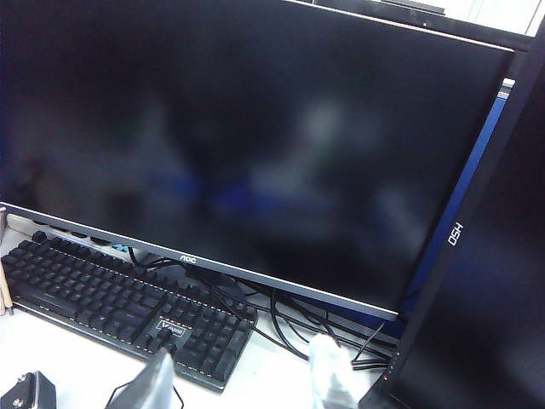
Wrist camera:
Operator: Which of the spot at pixel (358, 182) and the keyboard at (118, 298) is the camera farther from?
A. the keyboard at (118, 298)
B. the spot at pixel (358, 182)
Robot: A.
Operator: Which of the spot at pixel (372, 320) and the spot at pixel (281, 257) is the camera farther from?
A. the spot at pixel (281, 257)
B. the spot at pixel (372, 320)
Robot: B.
Operator: Which of the large dark monitor at (255, 144) and the spot at pixel (148, 216) is the camera farther from?
A. the spot at pixel (148, 216)
B. the large dark monitor at (255, 144)
Robot: A.
Operator: Which of the spot at pixel (315, 277) and the spot at pixel (499, 313) is the camera farther from?
A. the spot at pixel (315, 277)
B. the spot at pixel (499, 313)
Robot: A.
Operator: what depth is the spot at pixel (30, 21) at
A. 261 millimetres
B. 824 millimetres
C. 147 millimetres
D. 463 millimetres
Robot: D.
Operator: Measure how far the spot at pixel (30, 21) and the large dark monitor at (255, 144) are from each other.
A. 549 millimetres
B. 307 millimetres
Robot: B.
Operator: Distance of the keyboard at (118, 298) relative to the spot at pixel (499, 313)?
A. 241 millimetres
B. 522 millimetres
Robot: B.
